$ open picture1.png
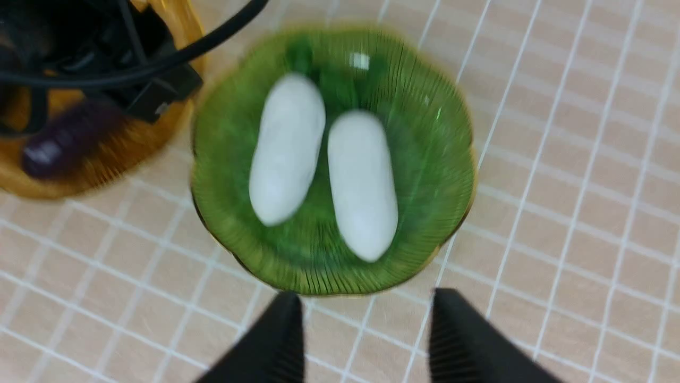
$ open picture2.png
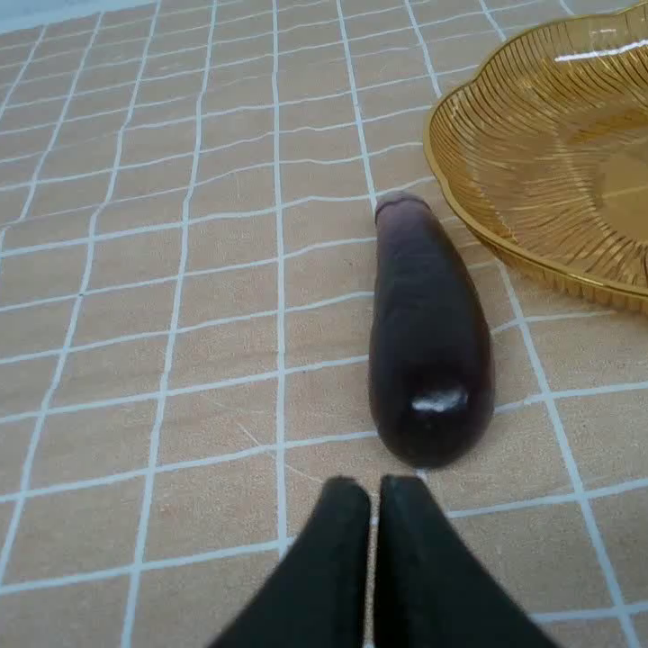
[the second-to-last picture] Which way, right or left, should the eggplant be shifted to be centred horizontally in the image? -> Right
